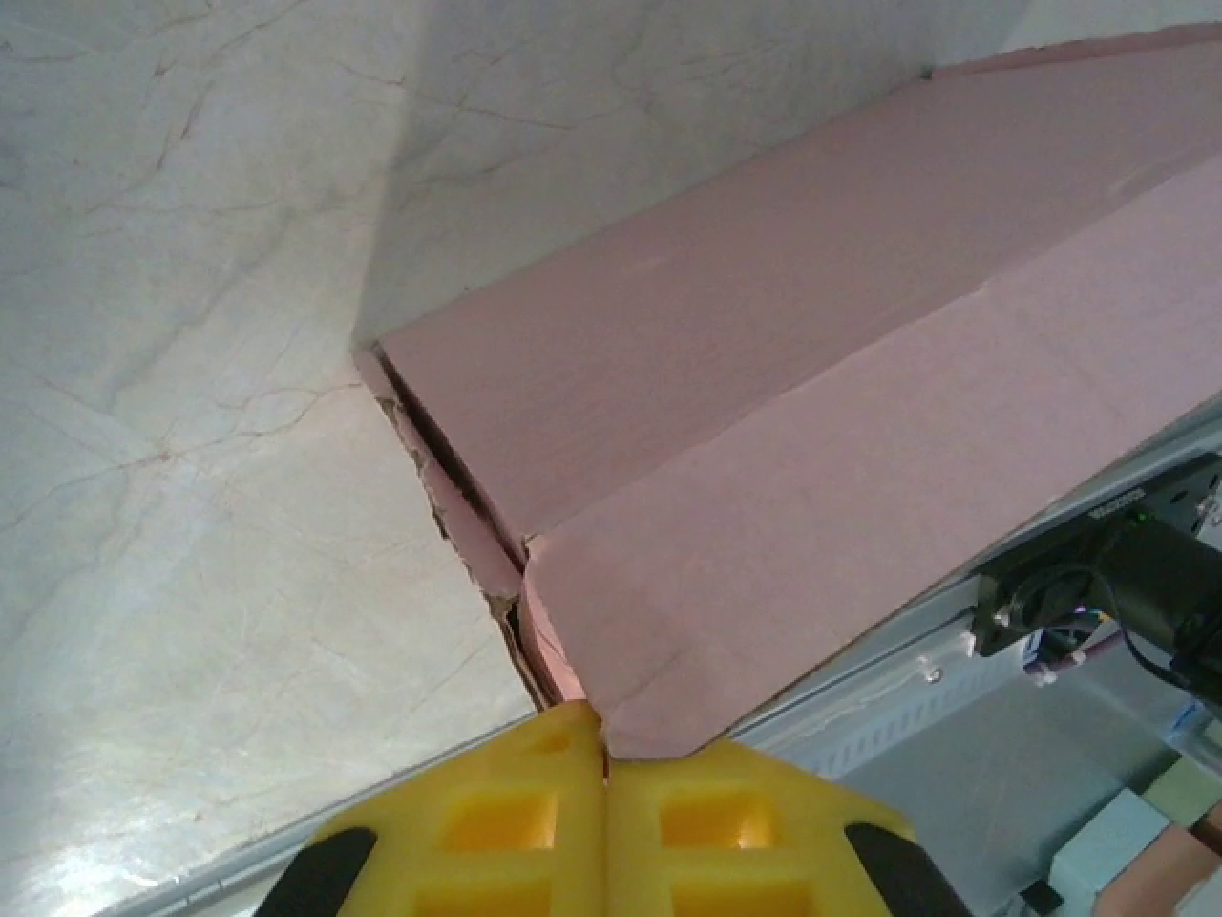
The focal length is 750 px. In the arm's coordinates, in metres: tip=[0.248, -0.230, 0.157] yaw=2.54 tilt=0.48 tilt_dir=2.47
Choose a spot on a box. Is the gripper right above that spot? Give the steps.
Box: pixel (821, 440)
Going straight down, the gripper lands at: (383, 410)
Offset right in the picture: about 0.038 m
Offset up in the picture: about 0.030 m (as if seen from straight overhead; perspective puts the point's pixel below the landing spot)
Picture right, in the arm's axes = (cos(yaw), sin(yaw)) = (cos(2.54), sin(2.54)) = (-0.824, 0.566)
Picture up, in the arm's axes = (-sin(yaw), cos(yaw)) = (-0.566, -0.824)
Move = offset right * picture right + offset up * picture up = 0.038 * (-0.824, 0.566) + 0.030 * (-0.566, -0.824) = (-0.048, -0.003) m
Goal = tip + move = (0.248, -0.230) + (-0.048, -0.003) = (0.200, -0.233) m
Length of the move = sqrt((-0.048)^2 + (-0.003)^2) = 0.048 m
Lined up (within 0.02 m)? 0.048 >= 0.02, so no
